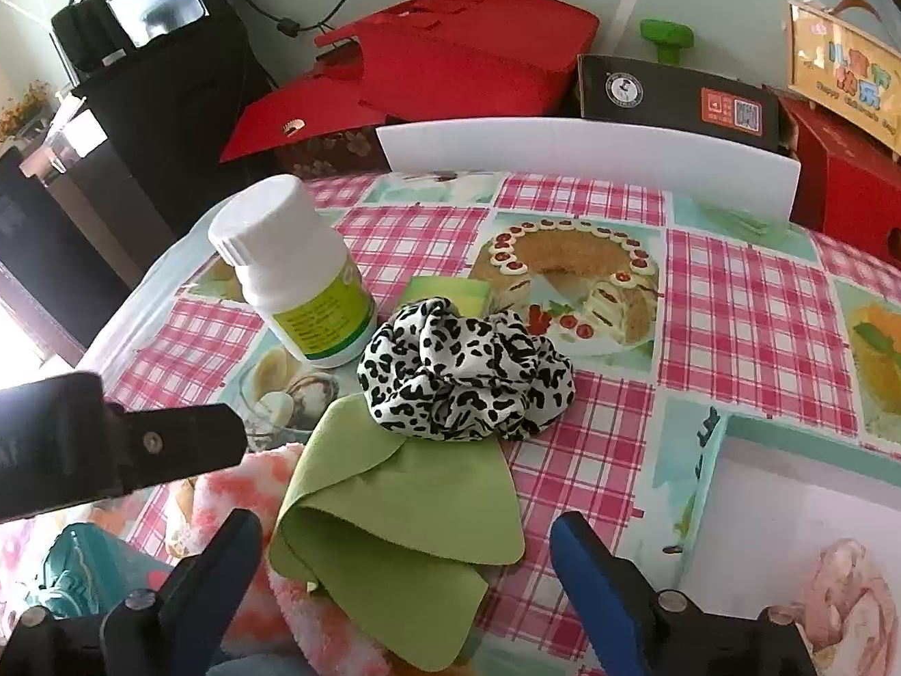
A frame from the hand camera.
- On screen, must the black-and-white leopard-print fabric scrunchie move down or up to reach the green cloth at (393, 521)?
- down
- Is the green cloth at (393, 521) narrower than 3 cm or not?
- nope
